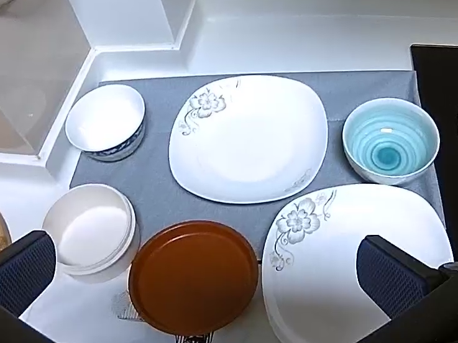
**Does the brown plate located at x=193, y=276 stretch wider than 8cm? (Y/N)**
Y

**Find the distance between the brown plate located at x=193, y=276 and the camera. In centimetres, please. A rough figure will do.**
The depth is 53cm.

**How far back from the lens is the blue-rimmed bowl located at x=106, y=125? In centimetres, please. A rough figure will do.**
It's 64cm away.

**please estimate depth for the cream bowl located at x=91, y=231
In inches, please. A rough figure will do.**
Roughly 23in from the viewpoint.

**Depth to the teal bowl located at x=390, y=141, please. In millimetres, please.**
It's 582mm away.

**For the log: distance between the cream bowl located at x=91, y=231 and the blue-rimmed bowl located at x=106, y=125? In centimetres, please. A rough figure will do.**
Best guess: 15cm.

